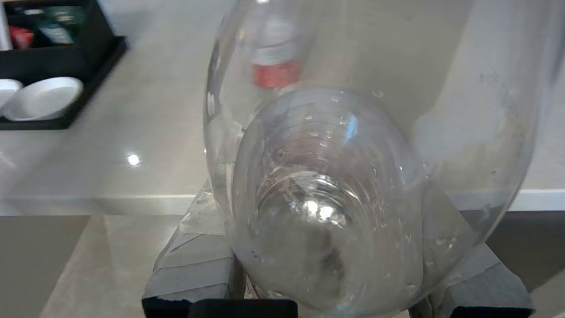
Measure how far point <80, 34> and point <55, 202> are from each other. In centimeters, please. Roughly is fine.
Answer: approx. 27 cm
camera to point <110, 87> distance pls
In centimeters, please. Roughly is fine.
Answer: approx. 51 cm
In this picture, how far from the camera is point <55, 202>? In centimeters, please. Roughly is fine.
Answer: approx. 37 cm
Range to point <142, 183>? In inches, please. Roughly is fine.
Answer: approx. 15 in
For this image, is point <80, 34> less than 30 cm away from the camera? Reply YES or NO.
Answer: NO
